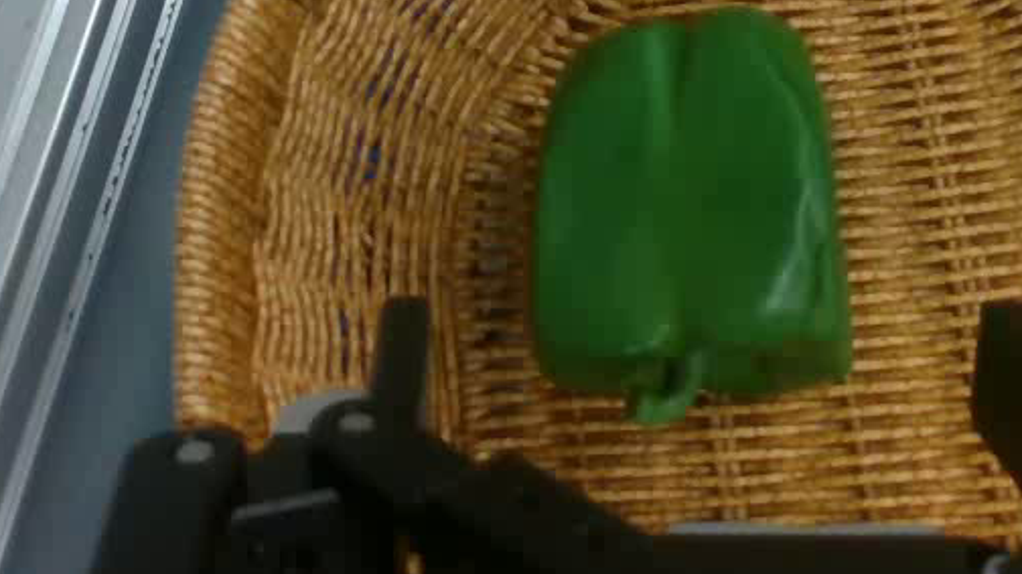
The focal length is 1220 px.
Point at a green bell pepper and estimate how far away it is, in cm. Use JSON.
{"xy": [694, 205], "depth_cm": 24.6}
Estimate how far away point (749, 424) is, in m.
0.28
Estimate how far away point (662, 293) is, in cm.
24.3
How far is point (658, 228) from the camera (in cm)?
24.6
